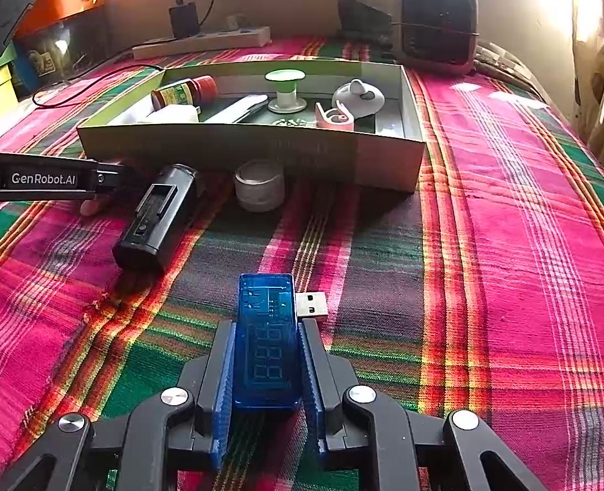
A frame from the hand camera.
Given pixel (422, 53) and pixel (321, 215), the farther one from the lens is pixel (422, 53).
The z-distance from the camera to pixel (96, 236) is 17.3 centimeters.
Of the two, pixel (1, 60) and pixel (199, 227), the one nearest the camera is pixel (199, 227).
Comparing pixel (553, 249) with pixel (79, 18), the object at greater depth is pixel (79, 18).
